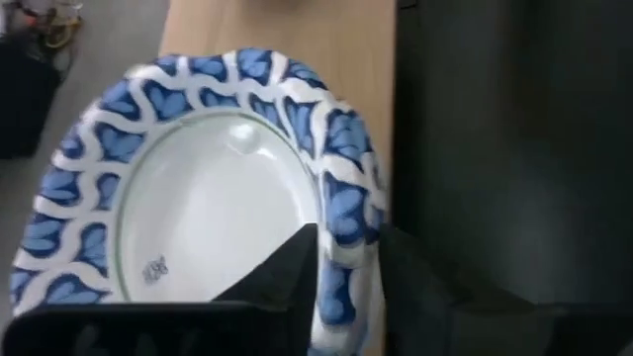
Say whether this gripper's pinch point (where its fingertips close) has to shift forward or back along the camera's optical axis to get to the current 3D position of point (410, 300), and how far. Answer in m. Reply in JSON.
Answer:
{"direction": "back", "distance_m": 0.034}

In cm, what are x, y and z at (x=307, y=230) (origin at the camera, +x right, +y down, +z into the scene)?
(-0.4, 1.5, 9.8)

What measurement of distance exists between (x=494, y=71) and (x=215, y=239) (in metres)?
0.30

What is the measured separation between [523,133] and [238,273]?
0.28 metres

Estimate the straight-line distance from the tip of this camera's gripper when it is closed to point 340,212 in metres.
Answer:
0.009

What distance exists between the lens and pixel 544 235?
10.61 inches

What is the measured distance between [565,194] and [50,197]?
1.207 feet

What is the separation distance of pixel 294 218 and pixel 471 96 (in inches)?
9.61

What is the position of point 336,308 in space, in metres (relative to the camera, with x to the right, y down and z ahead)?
(0.006, 0.043, 0.108)

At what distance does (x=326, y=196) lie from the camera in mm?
119

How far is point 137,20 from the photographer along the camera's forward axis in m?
2.02

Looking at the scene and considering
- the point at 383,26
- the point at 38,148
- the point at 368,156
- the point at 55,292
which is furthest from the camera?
the point at 38,148

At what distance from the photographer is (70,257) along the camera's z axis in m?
0.17

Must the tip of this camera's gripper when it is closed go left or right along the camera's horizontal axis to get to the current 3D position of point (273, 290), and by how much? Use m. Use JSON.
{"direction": "left", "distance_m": 0.019}

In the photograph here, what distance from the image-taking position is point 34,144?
80.59 inches

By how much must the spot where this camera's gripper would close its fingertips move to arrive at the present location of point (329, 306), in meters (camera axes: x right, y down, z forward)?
(-0.007, 0.023, -0.001)

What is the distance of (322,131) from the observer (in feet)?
0.41

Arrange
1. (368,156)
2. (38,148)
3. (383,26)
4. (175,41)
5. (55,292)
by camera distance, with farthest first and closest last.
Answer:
(38,148), (175,41), (383,26), (55,292), (368,156)

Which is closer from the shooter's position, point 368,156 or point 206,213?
point 368,156

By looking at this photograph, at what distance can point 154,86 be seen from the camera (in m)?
0.17

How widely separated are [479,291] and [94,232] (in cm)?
19.9

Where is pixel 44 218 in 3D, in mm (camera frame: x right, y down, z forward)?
(-145, 19, 167)

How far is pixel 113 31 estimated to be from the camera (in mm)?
2090

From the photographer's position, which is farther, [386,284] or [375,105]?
[375,105]

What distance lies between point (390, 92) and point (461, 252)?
0.18 metres

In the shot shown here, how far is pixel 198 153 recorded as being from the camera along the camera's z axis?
0.626 ft
